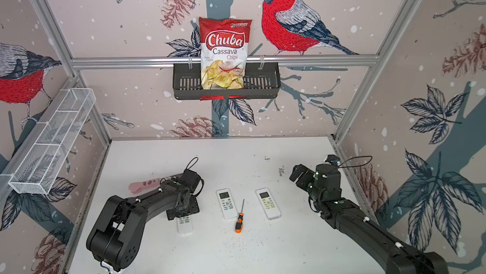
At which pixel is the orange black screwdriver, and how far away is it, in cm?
(238, 225), 91.6 cm
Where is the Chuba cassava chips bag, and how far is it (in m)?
(224, 43), 0.841 m
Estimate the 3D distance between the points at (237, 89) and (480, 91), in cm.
64.9
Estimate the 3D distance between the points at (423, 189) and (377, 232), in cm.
40.9
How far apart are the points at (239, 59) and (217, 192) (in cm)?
52.4
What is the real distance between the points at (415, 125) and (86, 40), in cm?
118.9
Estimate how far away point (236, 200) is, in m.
1.005
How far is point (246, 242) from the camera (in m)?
0.889
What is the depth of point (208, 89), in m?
0.895
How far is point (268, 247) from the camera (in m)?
0.878
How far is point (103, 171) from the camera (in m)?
1.124
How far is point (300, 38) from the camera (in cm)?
91.6
